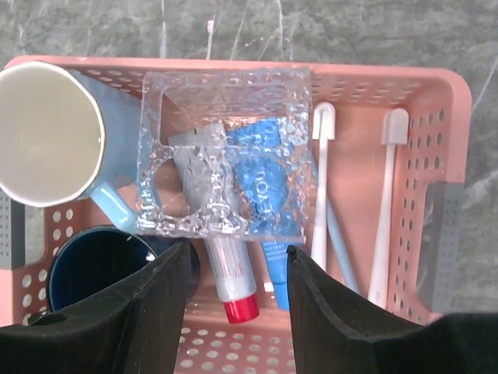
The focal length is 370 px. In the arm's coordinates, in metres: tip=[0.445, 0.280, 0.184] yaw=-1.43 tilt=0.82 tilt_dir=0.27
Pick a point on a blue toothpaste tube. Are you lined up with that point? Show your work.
Blue toothpaste tube: pixel (276, 261)
Where the gripper would land if lowered vertically: (259, 227)
Gap right in the picture ≈ 0.005 m
Gap up in the picture ≈ -0.034 m
Picture right, in the arm's axes = (cos(yaw), sin(yaw)) = (cos(-1.43), sin(-1.43)) = (0.140, -0.990)
Picture up, in the arm's axes = (-sin(yaw), cos(yaw)) = (0.990, 0.140)
Move = gap right × picture right + gap up × picture up = 0.005 × (0.140, -0.990) + (-0.034) × (0.990, 0.140) = (-0.033, -0.010) m
Goal = tip + move = (0.445, 0.280) + (-0.033, -0.010) = (0.412, 0.270) m
Distance to move = √((-0.033)² + (-0.010)²) = 0.034 m
Lined up (within 0.02 m)? 0.034 ≥ 0.02, so no
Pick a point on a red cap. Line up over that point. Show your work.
Red cap: pixel (242, 310)
Where the gripper would land if lowered vertically: (259, 227)
Gap right in the picture ≈ -0.022 m
Gap up in the picture ≈ -0.073 m
Picture right, in the arm's axes = (cos(yaw), sin(yaw)) = (cos(-1.43), sin(-1.43)) = (0.140, -0.990)
Picture up, in the arm's axes = (-sin(yaw), cos(yaw)) = (0.990, 0.140)
Move = gap right × picture right + gap up × picture up = -0.022 × (0.140, -0.990) + (-0.073) × (0.990, 0.140) = (-0.075, 0.012) m
Goal = tip + move = (0.445, 0.280) + (-0.075, 0.012) = (0.370, 0.292) m
Distance to move = √((-0.075)² + 0.012²) = 0.076 m
Lined up already (within 0.02 m)? 0.076 ≥ 0.02, so no
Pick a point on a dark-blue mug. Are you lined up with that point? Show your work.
Dark-blue mug: pixel (94, 266)
Where the gripper would land if lowered vertically: (259, 227)
Gap right in the picture ≈ -0.133 m
Gap up in the picture ≈ -0.037 m
Picture right, in the arm's axes = (cos(yaw), sin(yaw)) = (cos(-1.43), sin(-1.43)) = (0.140, -0.990)
Picture up, in the arm's axes = (-sin(yaw), cos(yaw)) = (0.990, 0.140)
Move = gap right × picture right + gap up × picture up = -0.133 × (0.140, -0.990) + (-0.037) × (0.990, 0.140) = (-0.055, 0.126) m
Goal = tip + move = (0.445, 0.280) + (-0.055, 0.126) = (0.390, 0.406) m
Distance to move = √((-0.055)² + 0.126²) = 0.137 m
Lined up (within 0.02 m)? 0.137 ≥ 0.02, so no
